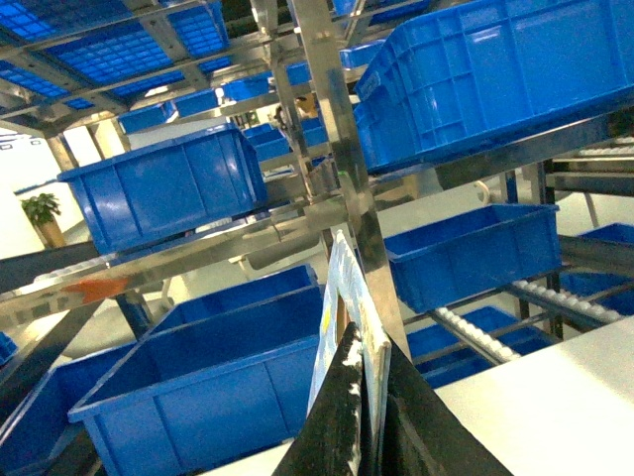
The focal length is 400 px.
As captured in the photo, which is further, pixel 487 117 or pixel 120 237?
pixel 120 237

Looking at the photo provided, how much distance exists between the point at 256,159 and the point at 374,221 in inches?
20.45

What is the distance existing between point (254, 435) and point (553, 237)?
91.2 cm

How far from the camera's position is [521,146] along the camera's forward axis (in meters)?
0.54

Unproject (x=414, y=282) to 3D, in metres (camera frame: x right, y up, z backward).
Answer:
(0.238, -0.093, -1.066)

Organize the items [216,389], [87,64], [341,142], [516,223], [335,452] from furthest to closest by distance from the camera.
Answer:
[516,223]
[87,64]
[216,389]
[341,142]
[335,452]

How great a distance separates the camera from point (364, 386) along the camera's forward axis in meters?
0.08

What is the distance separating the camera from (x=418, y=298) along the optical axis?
1.08 meters

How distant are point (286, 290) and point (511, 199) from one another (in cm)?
79.8

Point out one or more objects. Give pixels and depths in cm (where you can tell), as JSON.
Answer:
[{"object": "flower gift bag", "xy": [347, 297]}, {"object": "bin", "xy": [213, 387], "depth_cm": 66.0}]

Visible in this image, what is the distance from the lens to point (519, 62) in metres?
0.50

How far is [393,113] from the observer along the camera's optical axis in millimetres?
589

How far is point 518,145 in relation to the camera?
538 millimetres

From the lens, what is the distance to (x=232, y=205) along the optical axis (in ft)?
2.59

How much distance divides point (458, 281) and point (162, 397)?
775 millimetres

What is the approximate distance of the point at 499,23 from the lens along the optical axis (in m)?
0.49

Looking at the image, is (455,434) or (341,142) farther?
(341,142)

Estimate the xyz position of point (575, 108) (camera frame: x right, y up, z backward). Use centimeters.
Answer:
(32.8, 18.3, -52.0)
